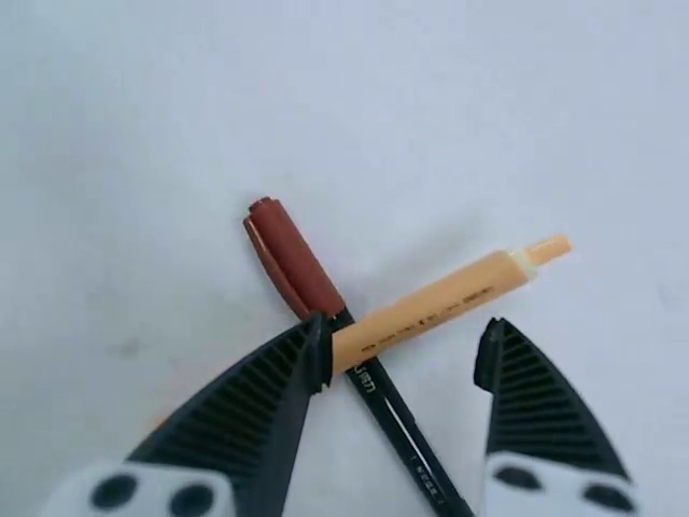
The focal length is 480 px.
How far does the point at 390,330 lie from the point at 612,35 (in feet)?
0.393

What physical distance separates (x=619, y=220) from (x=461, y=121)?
62mm

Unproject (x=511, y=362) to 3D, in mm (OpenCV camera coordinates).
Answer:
(34, 23, 107)

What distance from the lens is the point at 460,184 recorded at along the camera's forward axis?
164 millimetres

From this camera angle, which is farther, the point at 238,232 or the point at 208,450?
the point at 238,232

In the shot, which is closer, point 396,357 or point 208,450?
point 208,450

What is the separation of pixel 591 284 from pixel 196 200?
0.452 ft

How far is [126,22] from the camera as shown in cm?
16.9

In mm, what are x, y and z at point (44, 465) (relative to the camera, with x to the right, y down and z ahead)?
(-115, 76, 179)

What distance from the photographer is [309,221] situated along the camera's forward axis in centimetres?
16.8

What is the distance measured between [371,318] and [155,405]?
0.286 feet

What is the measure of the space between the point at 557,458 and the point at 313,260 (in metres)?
0.099

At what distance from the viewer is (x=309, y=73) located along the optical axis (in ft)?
0.544

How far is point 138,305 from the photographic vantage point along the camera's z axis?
173 mm

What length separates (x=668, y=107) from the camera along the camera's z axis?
15.8 cm

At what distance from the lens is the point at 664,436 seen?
164 millimetres

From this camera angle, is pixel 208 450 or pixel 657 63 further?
pixel 657 63

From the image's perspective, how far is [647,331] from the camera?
16.3 cm

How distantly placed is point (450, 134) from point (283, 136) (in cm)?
5.7

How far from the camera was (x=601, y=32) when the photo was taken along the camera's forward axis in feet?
0.520

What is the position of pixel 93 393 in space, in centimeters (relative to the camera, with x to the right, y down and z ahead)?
(-9.5, 4.9, 17.6)
